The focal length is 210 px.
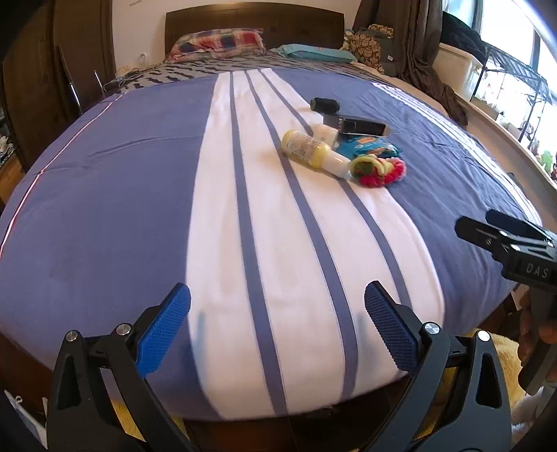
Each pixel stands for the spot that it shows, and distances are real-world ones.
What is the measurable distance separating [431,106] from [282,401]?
1.127 metres

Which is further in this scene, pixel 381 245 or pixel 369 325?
pixel 381 245

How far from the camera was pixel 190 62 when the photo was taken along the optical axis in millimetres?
990

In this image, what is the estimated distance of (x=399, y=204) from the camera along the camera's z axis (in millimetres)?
195

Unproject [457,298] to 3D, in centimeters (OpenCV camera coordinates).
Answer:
(16.7, 6.9, 14.0)

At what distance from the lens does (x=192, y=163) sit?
232 mm

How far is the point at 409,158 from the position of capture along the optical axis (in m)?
0.268

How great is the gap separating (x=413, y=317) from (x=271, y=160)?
8.37 inches

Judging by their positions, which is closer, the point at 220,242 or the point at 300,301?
the point at 300,301

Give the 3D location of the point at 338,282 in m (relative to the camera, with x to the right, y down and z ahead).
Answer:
(0.041, 0.041, 0.141)

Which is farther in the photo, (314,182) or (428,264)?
(314,182)

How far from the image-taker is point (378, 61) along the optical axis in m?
1.104

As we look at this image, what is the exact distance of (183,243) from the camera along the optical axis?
0.520 ft

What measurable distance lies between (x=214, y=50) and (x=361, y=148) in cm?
137.6

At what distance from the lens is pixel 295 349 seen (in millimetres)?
117

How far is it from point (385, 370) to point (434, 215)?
0.166 m

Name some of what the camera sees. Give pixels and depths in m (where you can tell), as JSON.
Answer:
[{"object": "long black box", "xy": [354, 124], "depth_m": 0.249}, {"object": "blue snack wrapper", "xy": [367, 145], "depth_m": 0.238}, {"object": "pink-and-green yarn toy", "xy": [377, 169], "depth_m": 0.201}, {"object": "black cylinder", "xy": [324, 104], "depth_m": 0.340}, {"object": "window shelf", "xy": [517, 68]}, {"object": "yellow fluffy rug", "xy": [497, 347]}]

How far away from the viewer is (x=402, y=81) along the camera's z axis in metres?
1.011
